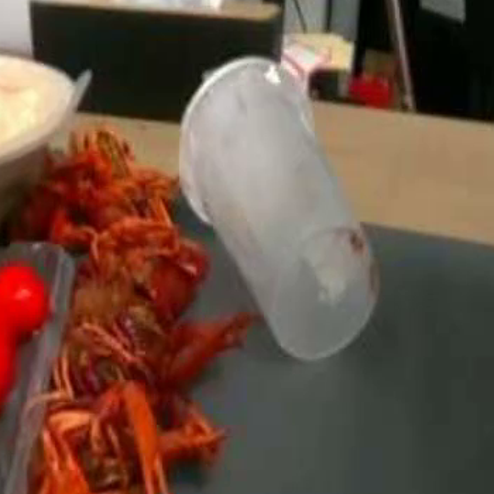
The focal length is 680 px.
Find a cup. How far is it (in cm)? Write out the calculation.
Position in the image: (257, 178)
Opposite edges: (218, 234), (338, 184)
Apparent size = √((338 - 218)² + (234 - 184)²) = 130 px
Real size ≈ 7.2 cm
Depth = focal length × real size / apparent size = 680 × 7.2 / 130 = 37.7 cm
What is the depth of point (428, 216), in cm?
49.2
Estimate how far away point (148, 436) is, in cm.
24.7
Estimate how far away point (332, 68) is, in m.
1.206
